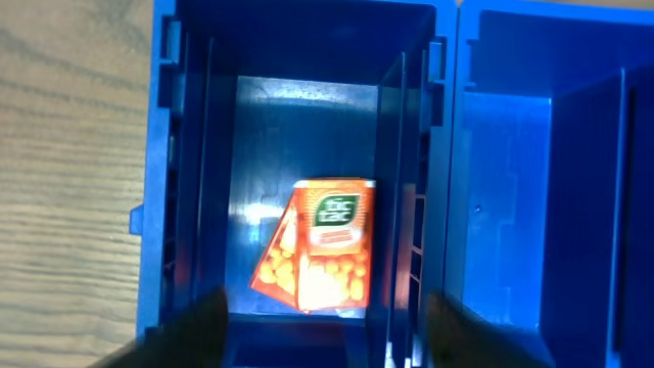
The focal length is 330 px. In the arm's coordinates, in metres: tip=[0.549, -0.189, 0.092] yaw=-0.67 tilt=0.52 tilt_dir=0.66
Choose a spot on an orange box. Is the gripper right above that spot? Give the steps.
Orange box: at (322, 245)
Spot straight below the gripper: (312, 268)
Error right in the picture ≈ 0.004 m
Error up in the picture ≈ 0.011 m
Picture right, in the arm's axes = (cos(yaw), sin(yaw)) = (cos(-0.67), sin(-0.67)) = (0.784, -0.621)
Picture up, in the arm's axes = (-sin(yaw), cos(yaw)) = (0.621, 0.784)
Move = error right · picture right + error up · picture up = 0.004 · (0.784, -0.621) + 0.011 · (0.621, 0.784) = (0.010, 0.006) m
Goal = tip + move = (0.549, -0.189) + (0.010, 0.006) = (0.559, -0.183) m
Length of the move = √(0.010² + 0.006²) = 0.012 m
Lined up (within 0.02 m)? 0.012 < 0.02, so yes
